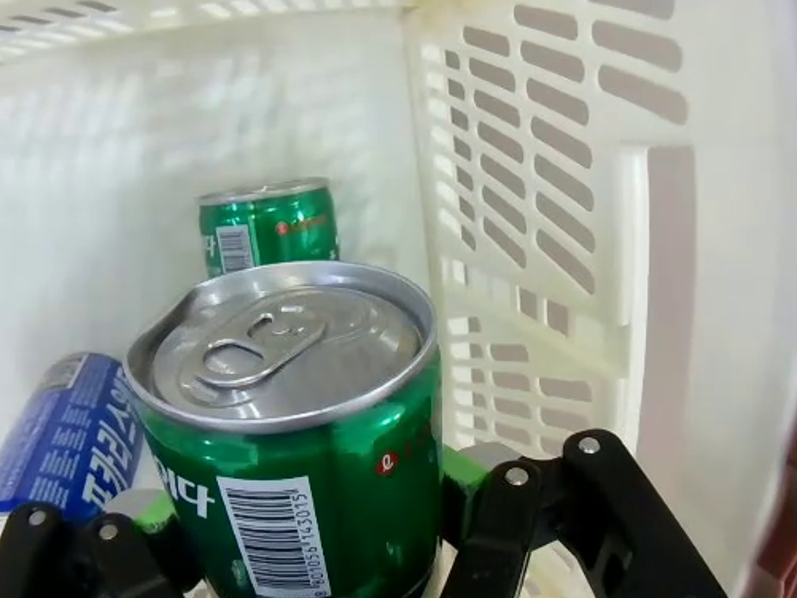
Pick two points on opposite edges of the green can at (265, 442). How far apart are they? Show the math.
Actual size ≈ 5.6 cm
Endpoints: (153, 454), (439, 424)
Size in pixels = √((439 - 153)² + (454 - 424)²) = 288 px
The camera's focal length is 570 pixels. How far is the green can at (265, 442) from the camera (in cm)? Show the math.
Distance = focal length × actual size / size in pixels = 570 × 5.6 / 288 = 11.1 cm
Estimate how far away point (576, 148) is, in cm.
14.5
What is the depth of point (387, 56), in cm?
23.7
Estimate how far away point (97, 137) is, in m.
0.22
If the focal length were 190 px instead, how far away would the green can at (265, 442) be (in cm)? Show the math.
Distance = focal length × actual size / size in pixels = 190 × 5.6 / 288 = 3.7 cm
